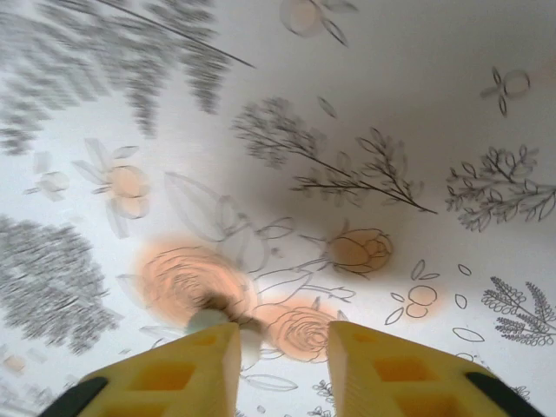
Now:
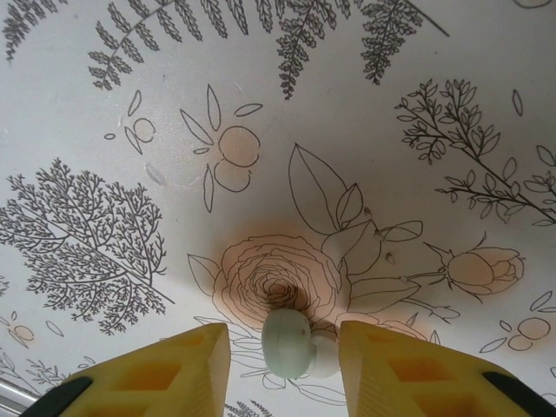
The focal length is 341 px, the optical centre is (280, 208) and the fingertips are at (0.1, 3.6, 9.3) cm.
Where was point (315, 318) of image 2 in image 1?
[236, 314]
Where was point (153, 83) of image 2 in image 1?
[48, 145]
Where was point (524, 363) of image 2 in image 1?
[428, 328]
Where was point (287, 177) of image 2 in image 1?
[172, 200]
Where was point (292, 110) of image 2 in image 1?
[156, 146]
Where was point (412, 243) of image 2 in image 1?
[290, 237]
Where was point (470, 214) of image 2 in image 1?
[326, 204]
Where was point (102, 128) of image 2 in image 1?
[21, 186]
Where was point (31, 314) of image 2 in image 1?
[15, 345]
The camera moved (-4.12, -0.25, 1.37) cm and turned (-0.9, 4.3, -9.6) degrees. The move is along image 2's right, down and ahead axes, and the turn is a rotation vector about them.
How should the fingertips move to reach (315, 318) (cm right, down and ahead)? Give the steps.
Match in image 1: (236, 314)
Lens distortion: small
With the camera's turn undone = (236, 314) rotated by (0.9, -4.3, 9.6) degrees = (193, 299)
Shift in x = 193 - 315 = -122 px
Pixels from centre = 193 - 280 = -87 px
Depth = (focal length × move right - pixels from centre × move ahead) / shift = (341 × (-4.12) - (-87) × 1.37) / (-122) = (-1404.92 - (-119.19)) / (-122) = -1285.73 / (-122) = 10.5 cm
Right of the camera = (x - centre x) × depth / focal length = (315 - 280) × 10.5 / 341 = 1.1 cm
Down from the camera = (y - centre y) × depth / focal length = (318 - 208) × 10.5 / 341 = 3.4 cm
Offset = (right, down, depth) - fingertips = (1.1, 3.4, 10.5) - (0.1, 3.6, 9.3) = (1.0, -0.2, 1.2) cm
Between the fingers? maybe
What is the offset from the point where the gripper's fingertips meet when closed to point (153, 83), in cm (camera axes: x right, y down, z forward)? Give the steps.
Match in image 1: (48, 145)
Lens distortion: small
With the camera's turn undone = (48, 145) rotated by (0.9, -4.3, 9.6) degrees = (23, 93)
Shift in x = 23 - 153 = -130 px
Pixels from centre = 23 - 280 = -257 px
Depth = (focal length × move right - pixels from centre × move ahead) / shift = (341 × (-4.12) - (-257) × 1.37) / (-130) = (-1404.92 - (-352.09)) / (-130) = -1052.83 / (-130) = 8.1 cm
Right of the camera = (x - centre x) × depth / focal length = (153 - 280) × 8.1 / 341 = -3.0 cm
Down from the camera = (y - centre y) × depth / focal length = (83 - 208) × 8.1 / 341 = -3.0 cm
Offset = (right, down, depth) - fingertips = (-3.0, -3.0, 8.1) - (0.1, 3.6, 9.3) = (-3.1, -6.6, -1.2) cm
Between the fingers? no
